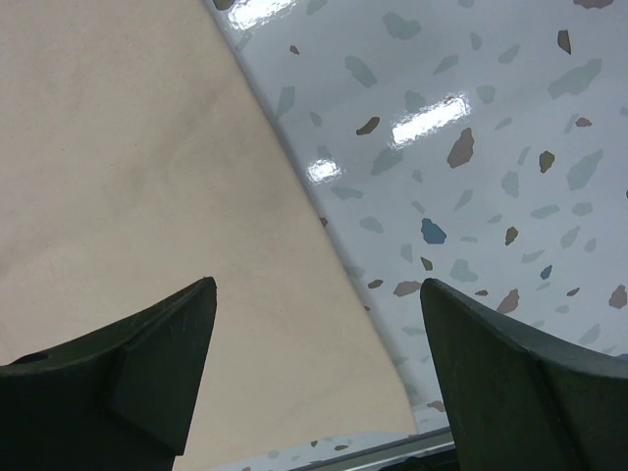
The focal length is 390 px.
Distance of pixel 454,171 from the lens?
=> 22.0 cm
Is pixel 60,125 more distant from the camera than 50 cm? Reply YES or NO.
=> NO
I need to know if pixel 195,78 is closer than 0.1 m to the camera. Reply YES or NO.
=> NO
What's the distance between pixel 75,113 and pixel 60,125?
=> 1.2 cm
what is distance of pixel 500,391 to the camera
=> 8.4 cm
